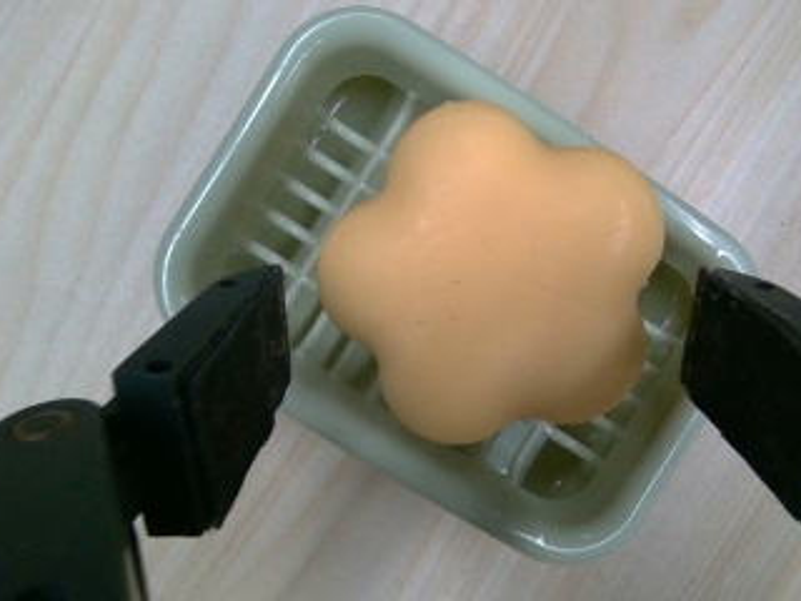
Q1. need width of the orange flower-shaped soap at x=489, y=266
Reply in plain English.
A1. I'd put it at 5.3 cm.

